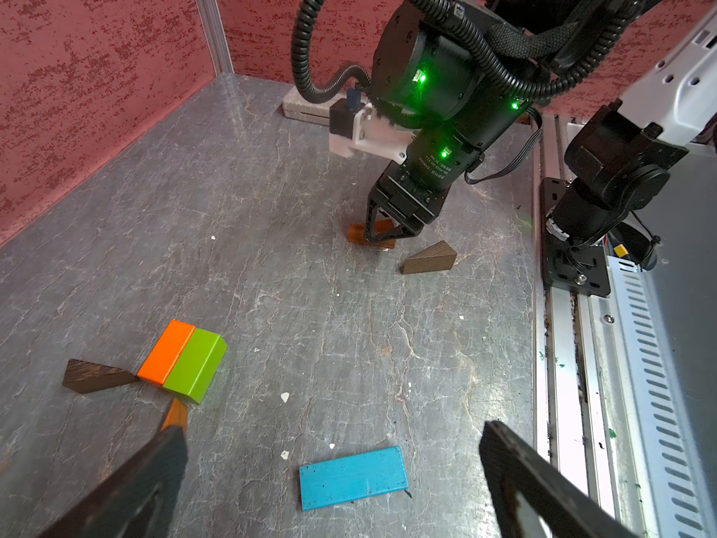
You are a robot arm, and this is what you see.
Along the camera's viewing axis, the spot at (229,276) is 15.1 inches out.
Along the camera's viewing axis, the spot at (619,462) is 11.4 inches out.
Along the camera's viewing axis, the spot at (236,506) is 9.9 inches out.
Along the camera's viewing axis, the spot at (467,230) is 17.7 inches out.
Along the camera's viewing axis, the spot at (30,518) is 9.2 inches out.
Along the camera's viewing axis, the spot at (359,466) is 10.3 inches out.
